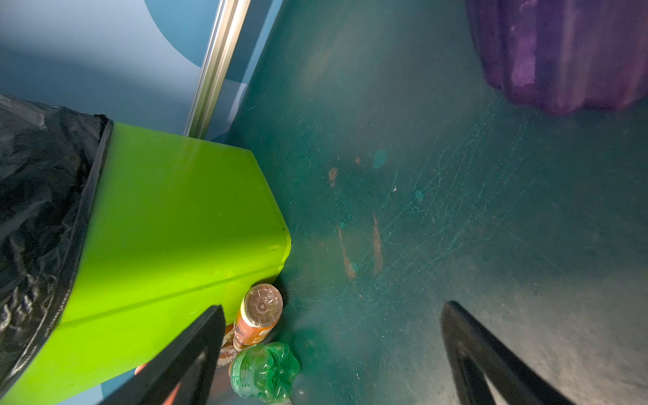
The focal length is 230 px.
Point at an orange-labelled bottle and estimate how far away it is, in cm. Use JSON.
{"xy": [259, 316], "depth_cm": 30.7}
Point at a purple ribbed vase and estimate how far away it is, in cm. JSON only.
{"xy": [561, 52], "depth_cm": 9.0}
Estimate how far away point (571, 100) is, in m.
0.115
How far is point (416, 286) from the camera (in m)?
0.204
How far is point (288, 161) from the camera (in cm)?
35.2
